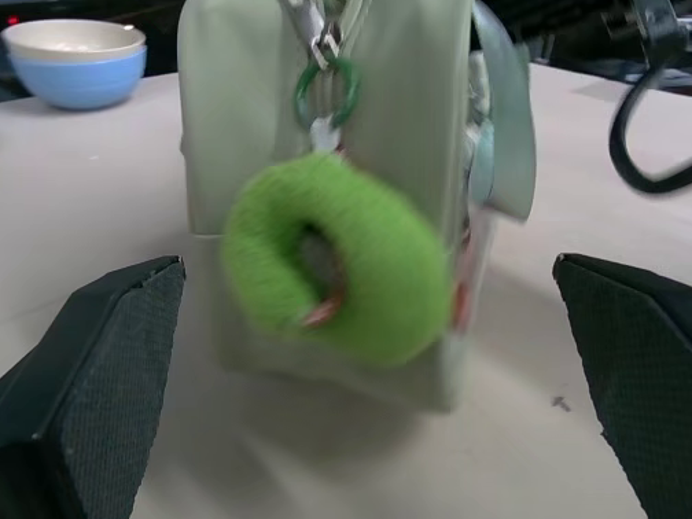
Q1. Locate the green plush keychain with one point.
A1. (394,289)

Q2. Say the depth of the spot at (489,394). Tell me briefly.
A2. The spot at (489,394) appears at a camera distance of 238 mm.

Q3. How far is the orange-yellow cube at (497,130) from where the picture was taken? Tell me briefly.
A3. I can't spot any orange-yellow cube.

